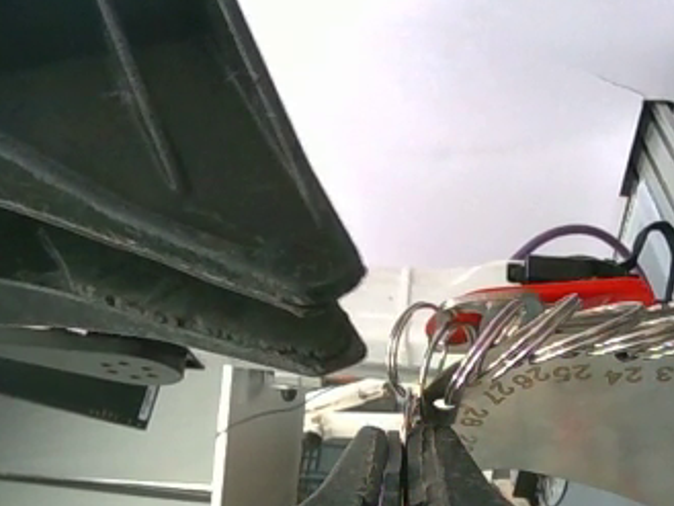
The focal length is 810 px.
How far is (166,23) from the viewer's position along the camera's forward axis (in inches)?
6.82

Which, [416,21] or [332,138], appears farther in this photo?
[332,138]

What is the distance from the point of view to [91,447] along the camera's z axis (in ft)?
11.058

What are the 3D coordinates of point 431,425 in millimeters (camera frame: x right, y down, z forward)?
(16, 30, 137)

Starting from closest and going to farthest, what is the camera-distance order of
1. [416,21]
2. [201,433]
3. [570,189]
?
[416,21] → [570,189] → [201,433]

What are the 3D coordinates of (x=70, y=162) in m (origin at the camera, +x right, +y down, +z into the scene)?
(-0.048, -0.016, 0.153)

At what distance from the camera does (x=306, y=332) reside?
0.161 metres

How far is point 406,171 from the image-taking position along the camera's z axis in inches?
31.29

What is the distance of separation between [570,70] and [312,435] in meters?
0.846

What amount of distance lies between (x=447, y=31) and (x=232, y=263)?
0.621 m

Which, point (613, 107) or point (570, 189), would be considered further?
point (570, 189)

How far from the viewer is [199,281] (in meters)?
0.169

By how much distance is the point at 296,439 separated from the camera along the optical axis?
1209 millimetres

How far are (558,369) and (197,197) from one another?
0.072m

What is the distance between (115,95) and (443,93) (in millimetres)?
611

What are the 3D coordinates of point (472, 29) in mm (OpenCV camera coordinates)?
(119, -193, 715)

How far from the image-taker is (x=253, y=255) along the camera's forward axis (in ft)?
0.460

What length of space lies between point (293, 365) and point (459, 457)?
52 millimetres

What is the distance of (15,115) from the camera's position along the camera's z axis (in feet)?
0.529

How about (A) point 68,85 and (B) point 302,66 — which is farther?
(B) point 302,66

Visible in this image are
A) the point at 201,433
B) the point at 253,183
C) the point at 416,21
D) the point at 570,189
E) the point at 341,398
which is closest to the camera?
the point at 253,183

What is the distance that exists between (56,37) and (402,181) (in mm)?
644

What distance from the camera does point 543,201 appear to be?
0.795m
